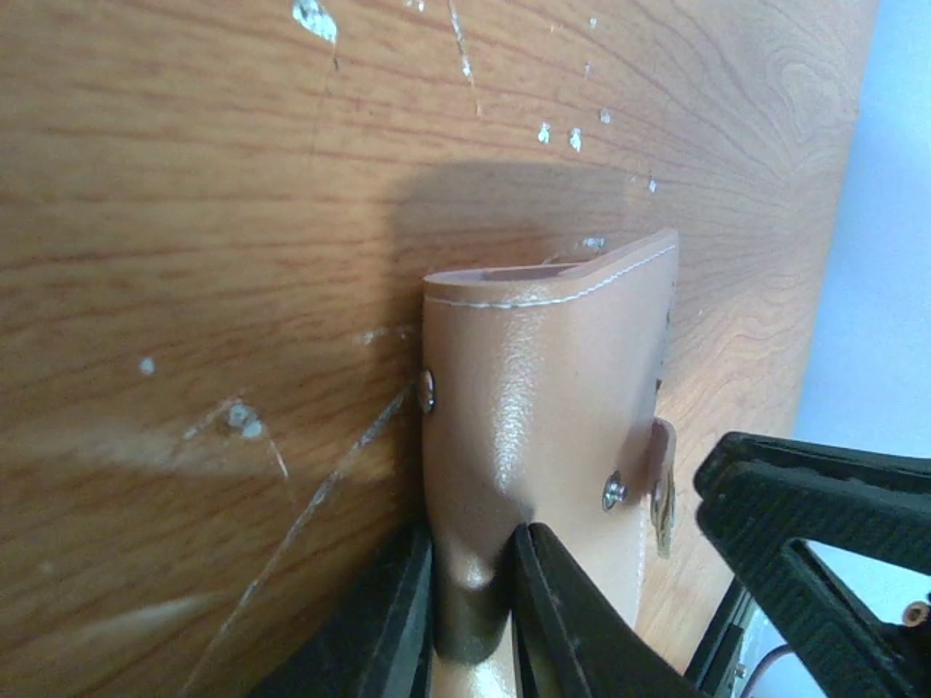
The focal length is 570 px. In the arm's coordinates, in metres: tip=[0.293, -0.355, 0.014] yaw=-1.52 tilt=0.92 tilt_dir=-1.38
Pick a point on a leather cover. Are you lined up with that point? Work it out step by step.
Leather cover: at (544, 355)
Spot straight below the gripper: (468, 558)
Error right in the image: about 0.004 m
Error up in the image: about 0.037 m
Image right, in the arm's axes = (cos(yaw), sin(yaw)) = (cos(-1.52), sin(-1.52)) = (0.051, -0.999)
Image up, in the arm's axes = (-sin(yaw), cos(yaw)) = (0.999, 0.051)
Move = error right * image right + error up * image up = 0.004 * (0.051, -0.999) + 0.037 * (0.999, 0.051) = (0.037, -0.002) m
Target = tip + move = (0.293, -0.355) + (0.037, -0.002) = (0.330, -0.357) m
Length of the move = sqrt(0.037^2 + (-0.002)^2) = 0.037 m
Lined up (within 0.02 m)? 0.037 >= 0.02, so no
